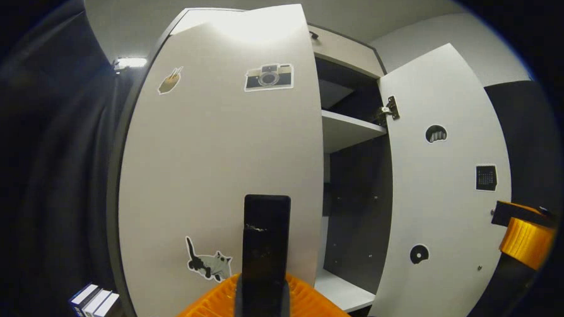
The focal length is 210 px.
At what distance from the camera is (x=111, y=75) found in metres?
0.22

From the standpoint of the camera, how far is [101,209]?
0.589 feet

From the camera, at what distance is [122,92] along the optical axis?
0.23 meters

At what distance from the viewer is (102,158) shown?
19.8 cm

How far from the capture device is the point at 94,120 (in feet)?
0.64

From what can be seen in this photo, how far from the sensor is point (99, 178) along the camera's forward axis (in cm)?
18.9

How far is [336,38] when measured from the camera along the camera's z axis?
14.3cm

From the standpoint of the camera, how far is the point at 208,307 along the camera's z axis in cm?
6.4

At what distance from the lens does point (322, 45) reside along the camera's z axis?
0.14 m
